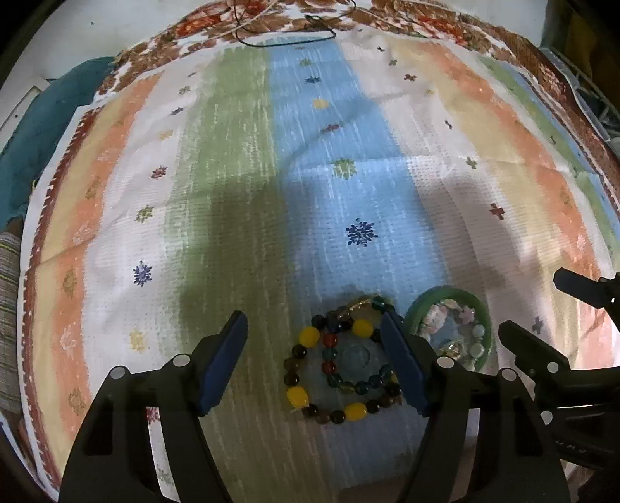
the point at (253, 55) to the point at (293, 54) straight line (millimeters) = 75
estimated 3D distance, the point at (393, 435) to the point at (451, 171) (millimeters) = 227
range to the point at (253, 55) (millimeters) = 291
